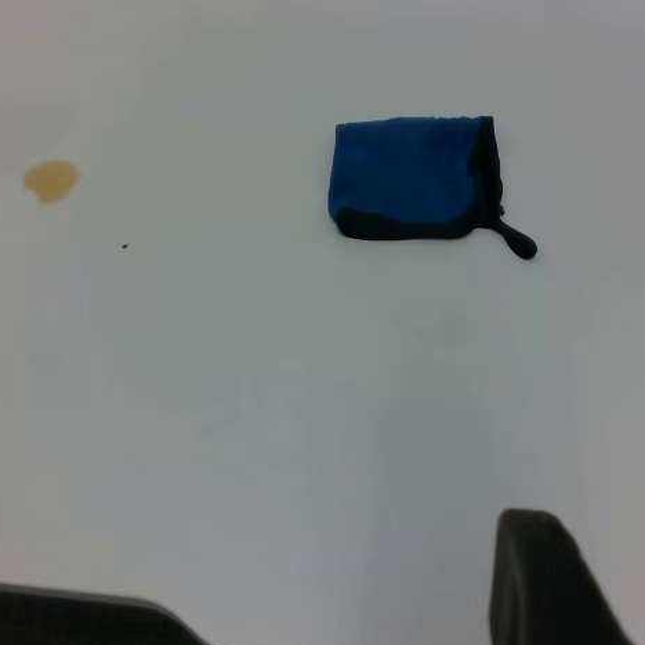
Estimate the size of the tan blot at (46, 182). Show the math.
Real size ≈ 3.4 cm
Opposite edges: (36, 194), (66, 163)
Size in pixels = sqrt((66 - 36)^2 + (194 - 163)^2) = 43 px
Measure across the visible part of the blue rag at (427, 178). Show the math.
Real size ≈ 12.5 cm
Opposite edges: (333, 168), (502, 187)
Size in pixels = sqrt((502 - 333)^2 + (187 - 168)^2) = 170 px
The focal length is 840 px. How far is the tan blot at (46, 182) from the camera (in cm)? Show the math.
Distance = focal length * real size / size in pixels = 840 * 3.4 / 43 = 66.4 cm
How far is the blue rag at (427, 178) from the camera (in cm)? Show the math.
Distance = focal length * real size / size in pixels = 840 * 12.5 / 170 = 61.8 cm
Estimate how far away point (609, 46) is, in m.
0.71
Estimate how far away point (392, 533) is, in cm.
48.4
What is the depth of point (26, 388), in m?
0.54
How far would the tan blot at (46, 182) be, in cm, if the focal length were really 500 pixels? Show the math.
Distance = focal length * real size / size in pixels = 500 * 3.4 / 43 = 39.5 cm
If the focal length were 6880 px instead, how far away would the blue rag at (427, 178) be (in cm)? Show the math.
Distance = focal length * real size / size in pixels = 6880 * 12.5 / 170 = 505.9 cm
